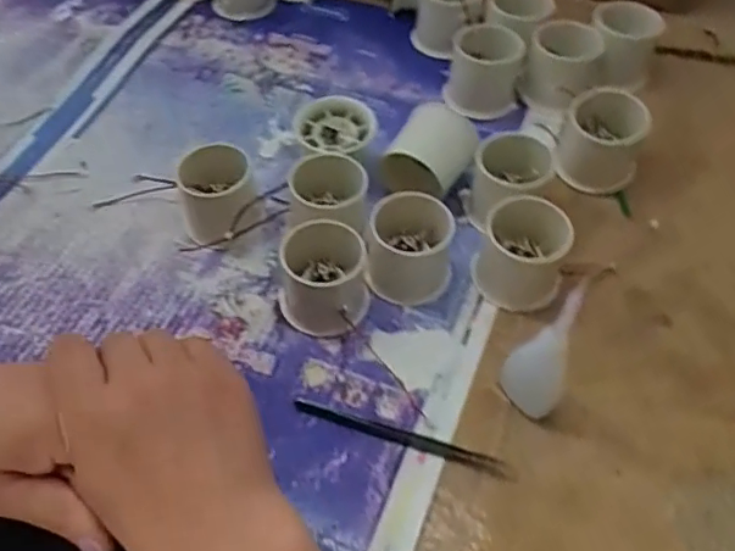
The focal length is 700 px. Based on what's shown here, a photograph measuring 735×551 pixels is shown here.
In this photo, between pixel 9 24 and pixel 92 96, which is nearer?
pixel 92 96

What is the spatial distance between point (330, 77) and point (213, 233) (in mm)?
200

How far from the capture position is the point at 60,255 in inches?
18.53

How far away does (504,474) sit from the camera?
15.18 inches

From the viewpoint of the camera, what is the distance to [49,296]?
17.70 inches

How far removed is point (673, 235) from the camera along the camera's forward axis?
482mm

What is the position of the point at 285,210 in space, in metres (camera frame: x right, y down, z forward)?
(-0.056, -0.045, 0.478)

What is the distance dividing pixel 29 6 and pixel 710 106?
61.7 centimetres

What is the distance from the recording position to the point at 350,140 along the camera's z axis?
48.5 centimetres

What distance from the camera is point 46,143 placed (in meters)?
0.537

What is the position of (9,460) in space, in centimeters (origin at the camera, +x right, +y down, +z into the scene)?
(-15.2, 7.8, 28.7)

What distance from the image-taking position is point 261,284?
1.507 feet

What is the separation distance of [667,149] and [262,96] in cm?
31.6

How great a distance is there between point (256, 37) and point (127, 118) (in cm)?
13.2

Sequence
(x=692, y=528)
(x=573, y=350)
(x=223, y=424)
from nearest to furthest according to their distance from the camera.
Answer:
(x=223, y=424) < (x=692, y=528) < (x=573, y=350)

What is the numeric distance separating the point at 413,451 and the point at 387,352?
0.066 m

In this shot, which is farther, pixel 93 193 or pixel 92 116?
pixel 92 116

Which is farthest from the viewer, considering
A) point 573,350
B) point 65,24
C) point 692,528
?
point 65,24

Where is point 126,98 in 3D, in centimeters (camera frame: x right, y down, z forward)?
(-20.6, -15.1, 58.3)

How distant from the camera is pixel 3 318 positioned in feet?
1.432

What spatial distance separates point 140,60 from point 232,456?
0.428 m

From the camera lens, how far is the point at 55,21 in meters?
0.629

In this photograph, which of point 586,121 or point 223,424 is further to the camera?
point 586,121
